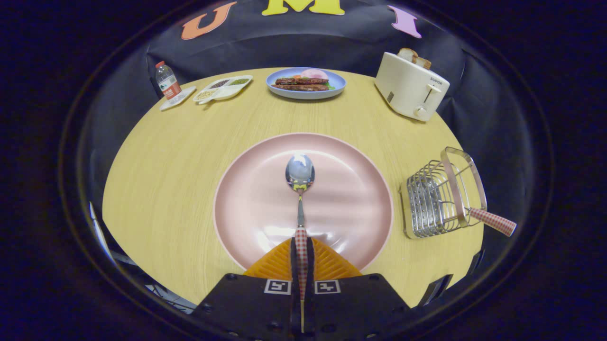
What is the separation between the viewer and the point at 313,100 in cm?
30.9

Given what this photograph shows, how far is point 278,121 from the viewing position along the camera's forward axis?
0.847 ft

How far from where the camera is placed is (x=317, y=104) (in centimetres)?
29.9

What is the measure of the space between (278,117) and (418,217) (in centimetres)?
29.6

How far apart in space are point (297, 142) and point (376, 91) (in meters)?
0.385

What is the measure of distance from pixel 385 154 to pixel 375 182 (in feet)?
0.264

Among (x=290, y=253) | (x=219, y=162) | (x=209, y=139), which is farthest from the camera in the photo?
(x=209, y=139)

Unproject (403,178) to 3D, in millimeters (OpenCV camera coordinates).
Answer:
(149, 8, 204)

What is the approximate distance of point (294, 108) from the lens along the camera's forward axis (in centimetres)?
28.6

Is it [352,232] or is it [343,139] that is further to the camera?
[343,139]

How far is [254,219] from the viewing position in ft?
0.508

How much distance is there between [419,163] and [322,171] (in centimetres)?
18.7

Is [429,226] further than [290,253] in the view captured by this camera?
Yes

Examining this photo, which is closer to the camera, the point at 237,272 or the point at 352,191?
the point at 237,272

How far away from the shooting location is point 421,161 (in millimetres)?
226

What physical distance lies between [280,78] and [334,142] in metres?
0.251

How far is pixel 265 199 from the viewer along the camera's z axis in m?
0.170

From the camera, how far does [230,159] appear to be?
20.3 centimetres

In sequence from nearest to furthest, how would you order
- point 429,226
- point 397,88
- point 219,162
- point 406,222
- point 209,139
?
point 429,226 → point 406,222 → point 219,162 → point 209,139 → point 397,88

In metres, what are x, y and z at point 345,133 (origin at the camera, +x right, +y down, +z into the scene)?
(0.064, -0.079, 0.248)

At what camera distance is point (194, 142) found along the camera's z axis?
22.1 centimetres

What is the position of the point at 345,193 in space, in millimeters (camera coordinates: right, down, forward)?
(46, 27, 180)

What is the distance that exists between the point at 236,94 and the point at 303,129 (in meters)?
0.248
